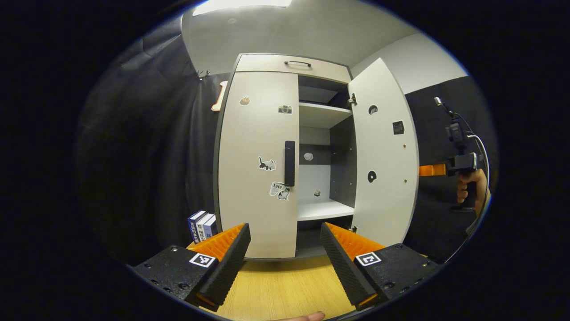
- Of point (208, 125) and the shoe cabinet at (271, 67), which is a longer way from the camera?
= point (208, 125)
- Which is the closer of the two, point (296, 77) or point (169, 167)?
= point (296, 77)
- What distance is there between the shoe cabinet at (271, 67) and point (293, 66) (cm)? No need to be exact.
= 9
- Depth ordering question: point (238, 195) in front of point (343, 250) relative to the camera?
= nope
